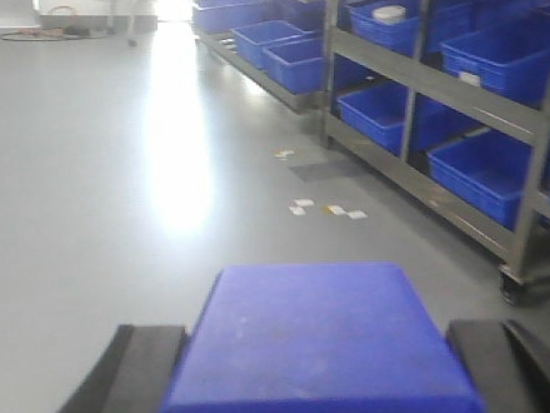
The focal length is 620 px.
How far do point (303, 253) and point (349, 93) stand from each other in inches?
38.33

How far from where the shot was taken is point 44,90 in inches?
139.96

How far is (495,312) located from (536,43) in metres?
0.945

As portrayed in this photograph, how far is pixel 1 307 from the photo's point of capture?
1803 millimetres

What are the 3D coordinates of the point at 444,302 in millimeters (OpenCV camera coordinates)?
(508, 287, 1837)

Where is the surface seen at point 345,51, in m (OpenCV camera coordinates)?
(0.300, -0.655, 2.610)

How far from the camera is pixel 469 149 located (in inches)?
87.32

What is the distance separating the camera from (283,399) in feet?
0.271

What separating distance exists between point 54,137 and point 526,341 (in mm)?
3064

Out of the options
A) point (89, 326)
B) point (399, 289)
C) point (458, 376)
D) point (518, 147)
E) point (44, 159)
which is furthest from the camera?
point (44, 159)

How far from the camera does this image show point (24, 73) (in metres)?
3.828

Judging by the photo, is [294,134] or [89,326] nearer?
[89,326]

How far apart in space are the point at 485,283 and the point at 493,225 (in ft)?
0.600

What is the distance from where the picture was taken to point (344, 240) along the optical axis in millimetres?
2155

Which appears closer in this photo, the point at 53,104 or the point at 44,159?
the point at 44,159

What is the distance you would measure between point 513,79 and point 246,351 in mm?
1903

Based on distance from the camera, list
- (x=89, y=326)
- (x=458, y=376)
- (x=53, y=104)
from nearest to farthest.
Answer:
1. (x=458, y=376)
2. (x=89, y=326)
3. (x=53, y=104)

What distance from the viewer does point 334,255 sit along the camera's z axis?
2062 millimetres

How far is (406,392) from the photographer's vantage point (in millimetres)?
83

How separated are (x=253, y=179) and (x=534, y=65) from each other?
1203 mm

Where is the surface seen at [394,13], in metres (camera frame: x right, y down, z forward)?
(0.478, -0.774, 2.452)

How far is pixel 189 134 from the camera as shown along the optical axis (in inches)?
119.82

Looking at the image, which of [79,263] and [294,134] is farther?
[294,134]
